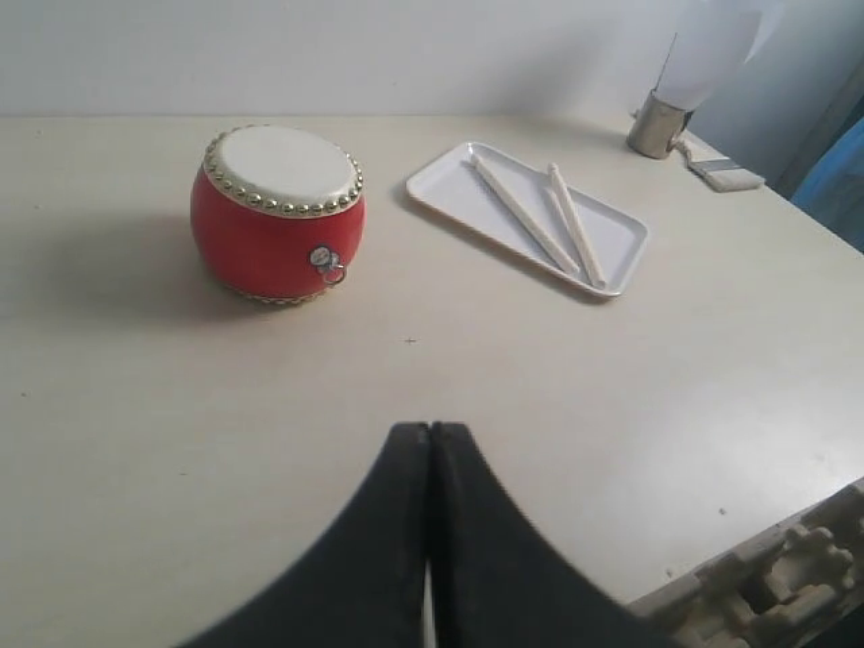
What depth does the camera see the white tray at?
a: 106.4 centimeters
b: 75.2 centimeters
b
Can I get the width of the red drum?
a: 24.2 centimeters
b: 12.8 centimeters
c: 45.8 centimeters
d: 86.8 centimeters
b
